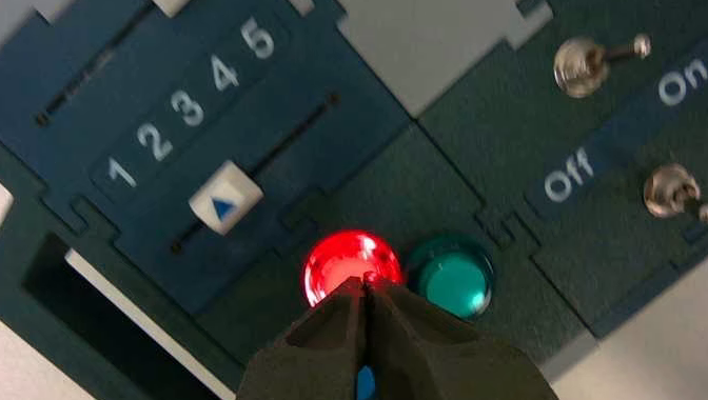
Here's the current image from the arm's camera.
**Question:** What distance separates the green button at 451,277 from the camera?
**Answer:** About 5.8 in

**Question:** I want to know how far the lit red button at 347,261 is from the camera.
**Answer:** About 5.8 in

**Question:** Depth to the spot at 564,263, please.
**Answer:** About 6.3 in

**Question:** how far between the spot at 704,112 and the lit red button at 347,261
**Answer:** About 5.0 in

